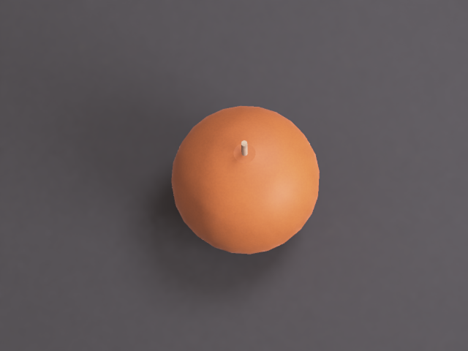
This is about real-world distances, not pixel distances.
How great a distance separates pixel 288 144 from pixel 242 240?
0.146 feet

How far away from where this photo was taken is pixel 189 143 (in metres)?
0.708

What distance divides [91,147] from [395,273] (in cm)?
14.7

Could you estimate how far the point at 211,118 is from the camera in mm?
712

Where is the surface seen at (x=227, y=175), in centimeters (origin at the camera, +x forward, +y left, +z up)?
(69.3, 0.3, 0.0)

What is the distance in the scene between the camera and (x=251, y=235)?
0.701m

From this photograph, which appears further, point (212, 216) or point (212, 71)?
point (212, 71)

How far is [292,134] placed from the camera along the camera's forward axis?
2.321 ft

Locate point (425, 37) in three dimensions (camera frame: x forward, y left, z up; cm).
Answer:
(77.9, -8.8, 6.3)

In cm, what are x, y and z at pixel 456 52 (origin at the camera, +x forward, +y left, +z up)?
(77.6, -10.2, 5.6)

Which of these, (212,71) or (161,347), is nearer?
(161,347)

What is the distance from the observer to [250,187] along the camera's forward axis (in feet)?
2.271

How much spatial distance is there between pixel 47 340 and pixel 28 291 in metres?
0.024

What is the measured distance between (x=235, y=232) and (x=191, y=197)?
0.076 feet

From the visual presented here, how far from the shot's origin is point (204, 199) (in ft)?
2.289

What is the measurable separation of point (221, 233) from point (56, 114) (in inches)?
4.41

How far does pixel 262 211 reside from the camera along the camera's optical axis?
69.5 centimetres

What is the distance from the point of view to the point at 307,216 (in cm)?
71.4

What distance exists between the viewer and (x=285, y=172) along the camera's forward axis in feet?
2.285

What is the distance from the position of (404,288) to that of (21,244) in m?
0.168
